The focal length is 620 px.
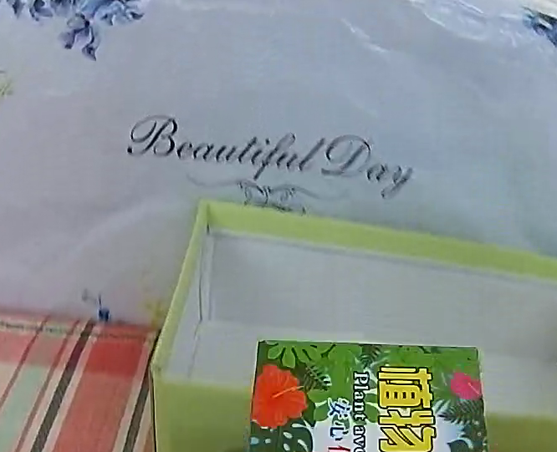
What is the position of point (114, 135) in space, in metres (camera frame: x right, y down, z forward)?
(-0.099, -0.056, 0.365)

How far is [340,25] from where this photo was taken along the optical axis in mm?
338

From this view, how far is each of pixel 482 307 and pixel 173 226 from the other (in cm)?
21.4

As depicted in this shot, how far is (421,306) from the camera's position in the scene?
16.05 inches

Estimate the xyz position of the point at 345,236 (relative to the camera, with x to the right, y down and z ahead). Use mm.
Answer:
(42, 6, 387)

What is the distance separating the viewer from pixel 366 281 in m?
0.401

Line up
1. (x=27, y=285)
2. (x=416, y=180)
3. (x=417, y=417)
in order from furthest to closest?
(x=27, y=285), (x=416, y=180), (x=417, y=417)

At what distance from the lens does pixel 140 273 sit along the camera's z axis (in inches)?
16.18

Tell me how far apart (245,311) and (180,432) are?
16.4cm

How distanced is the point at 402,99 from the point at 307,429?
0.852ft

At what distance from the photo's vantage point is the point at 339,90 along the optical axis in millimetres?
355

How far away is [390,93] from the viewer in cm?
35.5

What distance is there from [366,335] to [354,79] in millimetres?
177

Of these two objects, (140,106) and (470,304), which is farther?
(470,304)

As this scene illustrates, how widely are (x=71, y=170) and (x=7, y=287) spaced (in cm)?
10.7

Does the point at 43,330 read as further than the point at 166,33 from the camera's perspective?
Yes

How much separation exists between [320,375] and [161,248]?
0.271 m

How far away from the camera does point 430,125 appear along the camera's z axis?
0.364 metres

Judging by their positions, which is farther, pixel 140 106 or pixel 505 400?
pixel 505 400

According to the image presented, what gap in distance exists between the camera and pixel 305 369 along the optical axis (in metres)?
0.148

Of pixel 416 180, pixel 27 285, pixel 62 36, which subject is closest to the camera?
pixel 62 36

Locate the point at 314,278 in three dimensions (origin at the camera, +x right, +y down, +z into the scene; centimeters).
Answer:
(2.4, 3.4, 40.3)

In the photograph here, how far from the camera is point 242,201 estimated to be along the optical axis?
15.24 inches
